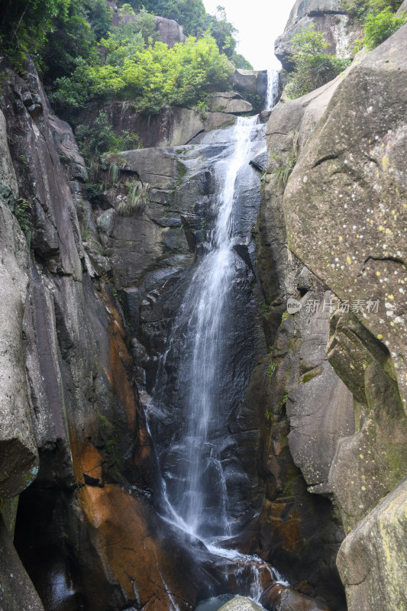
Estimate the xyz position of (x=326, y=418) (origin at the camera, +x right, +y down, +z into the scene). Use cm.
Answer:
(206, 190, 749)

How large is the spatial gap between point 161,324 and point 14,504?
660cm

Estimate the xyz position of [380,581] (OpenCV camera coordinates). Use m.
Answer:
(1.34, 2.09, 3.38)

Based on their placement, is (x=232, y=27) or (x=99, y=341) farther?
(x=232, y=27)

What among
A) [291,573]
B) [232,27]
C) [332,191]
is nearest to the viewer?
[332,191]

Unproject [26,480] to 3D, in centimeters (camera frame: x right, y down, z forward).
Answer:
(-166, 163, 418)

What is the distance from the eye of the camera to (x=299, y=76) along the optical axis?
12.6m

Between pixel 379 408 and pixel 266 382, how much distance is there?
17.0ft

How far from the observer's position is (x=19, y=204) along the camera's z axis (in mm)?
7422

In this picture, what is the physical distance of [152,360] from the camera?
36.7 feet

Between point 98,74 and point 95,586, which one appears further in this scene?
point 98,74

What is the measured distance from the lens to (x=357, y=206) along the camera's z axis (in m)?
3.77

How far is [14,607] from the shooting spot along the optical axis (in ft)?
14.3

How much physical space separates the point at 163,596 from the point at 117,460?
236 centimetres

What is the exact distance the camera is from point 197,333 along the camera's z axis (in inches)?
438

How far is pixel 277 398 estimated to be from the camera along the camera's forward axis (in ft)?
28.6

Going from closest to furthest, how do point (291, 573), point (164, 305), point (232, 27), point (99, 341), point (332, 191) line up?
point (332, 191) → point (291, 573) → point (99, 341) → point (164, 305) → point (232, 27)

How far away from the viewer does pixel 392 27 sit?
8.74 meters

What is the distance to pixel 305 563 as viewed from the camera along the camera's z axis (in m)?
7.50

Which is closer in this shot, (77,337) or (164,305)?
(77,337)

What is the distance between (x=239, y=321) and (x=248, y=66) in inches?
709

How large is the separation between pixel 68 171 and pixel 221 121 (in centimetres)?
624

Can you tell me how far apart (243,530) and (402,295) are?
683 centimetres
